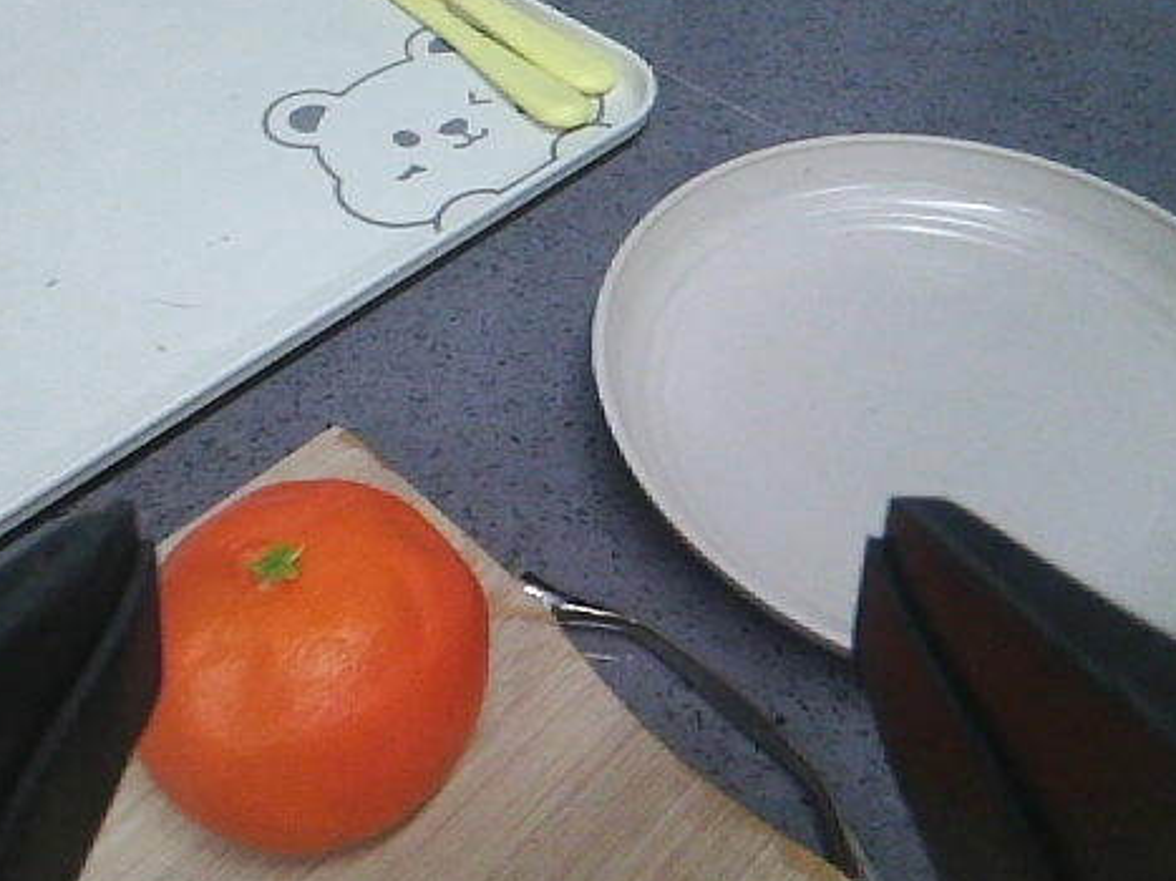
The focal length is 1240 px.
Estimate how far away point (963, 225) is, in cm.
40.4
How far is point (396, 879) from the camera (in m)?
0.250
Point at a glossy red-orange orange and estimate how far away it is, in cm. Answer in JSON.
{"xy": [316, 713], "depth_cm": 22.3}
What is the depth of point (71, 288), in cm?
38.6
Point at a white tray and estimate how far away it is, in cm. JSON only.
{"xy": [104, 185], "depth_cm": 42.2}
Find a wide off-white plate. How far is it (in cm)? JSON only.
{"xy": [847, 323], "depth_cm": 38.2}
